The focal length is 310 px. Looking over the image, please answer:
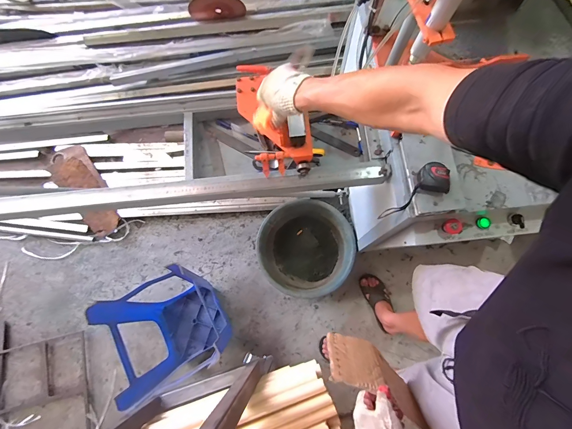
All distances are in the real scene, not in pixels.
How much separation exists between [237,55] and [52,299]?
1.39 meters

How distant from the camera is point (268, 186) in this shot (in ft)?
2.64

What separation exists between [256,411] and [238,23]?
1559mm

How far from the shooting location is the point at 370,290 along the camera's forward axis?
4.217ft

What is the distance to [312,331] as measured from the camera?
4.228ft

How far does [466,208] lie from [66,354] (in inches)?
62.72

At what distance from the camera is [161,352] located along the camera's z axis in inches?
53.67

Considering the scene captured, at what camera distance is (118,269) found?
1386 mm

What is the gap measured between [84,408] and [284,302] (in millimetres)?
904

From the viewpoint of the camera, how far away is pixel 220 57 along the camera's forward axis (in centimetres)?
144.9

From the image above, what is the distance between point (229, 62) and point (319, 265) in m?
1.05

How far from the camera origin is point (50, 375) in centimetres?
127.8

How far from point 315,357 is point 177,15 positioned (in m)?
1.66

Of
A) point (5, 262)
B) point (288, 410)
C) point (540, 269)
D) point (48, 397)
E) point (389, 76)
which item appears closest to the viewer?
point (540, 269)

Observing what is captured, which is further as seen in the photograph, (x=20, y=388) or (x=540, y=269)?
(x=20, y=388)

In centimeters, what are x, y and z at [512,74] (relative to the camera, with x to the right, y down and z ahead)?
(20.4, -12.6, 27.5)

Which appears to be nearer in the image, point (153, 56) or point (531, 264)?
point (531, 264)

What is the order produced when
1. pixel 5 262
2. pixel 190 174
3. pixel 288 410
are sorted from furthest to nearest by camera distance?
1. pixel 5 262
2. pixel 190 174
3. pixel 288 410

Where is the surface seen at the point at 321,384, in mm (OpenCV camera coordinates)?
(82, 399, 716)

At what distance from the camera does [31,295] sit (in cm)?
136.4

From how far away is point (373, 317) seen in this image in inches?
52.36

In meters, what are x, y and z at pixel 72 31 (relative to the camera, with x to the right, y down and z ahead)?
(-1.010, -0.862, 1.442)
